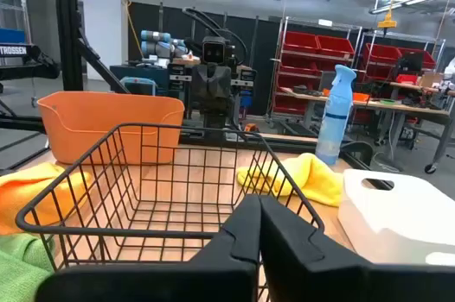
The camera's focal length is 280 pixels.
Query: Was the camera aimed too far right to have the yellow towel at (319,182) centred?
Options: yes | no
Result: no
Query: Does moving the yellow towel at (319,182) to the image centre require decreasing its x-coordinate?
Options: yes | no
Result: yes
